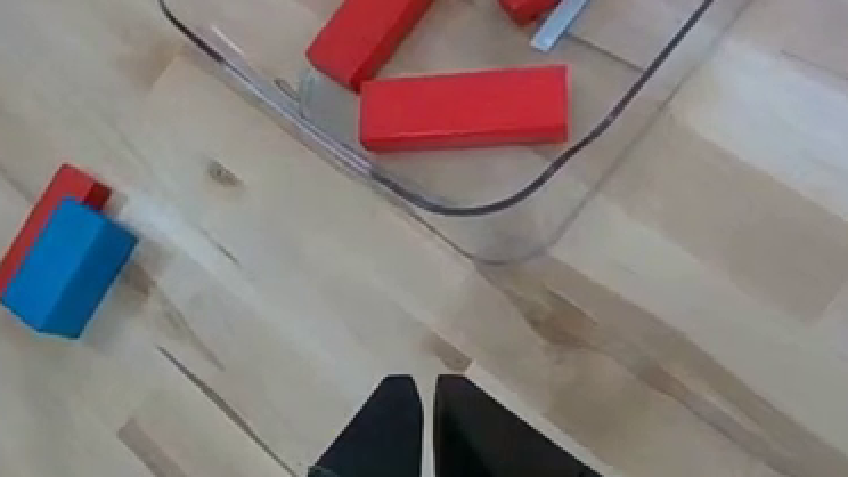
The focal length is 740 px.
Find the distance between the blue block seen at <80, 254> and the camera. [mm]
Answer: ~343mm.
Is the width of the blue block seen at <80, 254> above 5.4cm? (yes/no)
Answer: No.
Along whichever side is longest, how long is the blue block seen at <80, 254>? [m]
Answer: ~0.061m.
